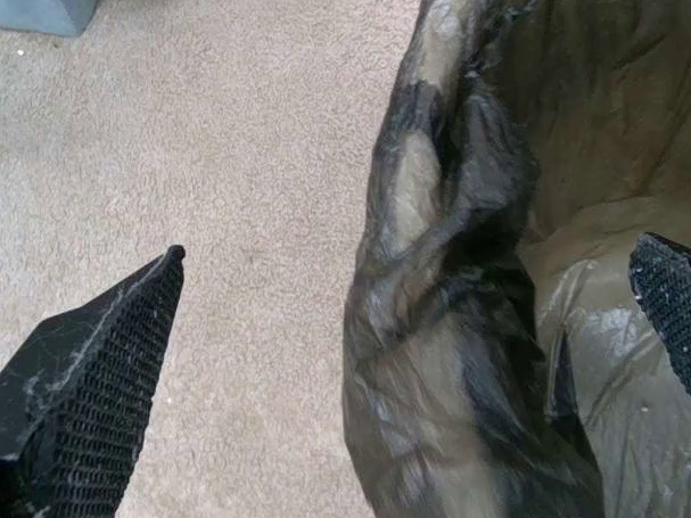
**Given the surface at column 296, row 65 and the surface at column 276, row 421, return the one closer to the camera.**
surface at column 276, row 421

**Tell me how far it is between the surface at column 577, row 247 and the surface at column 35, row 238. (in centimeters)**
39.6

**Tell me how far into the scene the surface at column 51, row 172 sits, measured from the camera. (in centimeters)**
45.5

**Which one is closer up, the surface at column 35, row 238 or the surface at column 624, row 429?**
surface at column 624, row 429

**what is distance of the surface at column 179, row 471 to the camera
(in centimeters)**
36.4

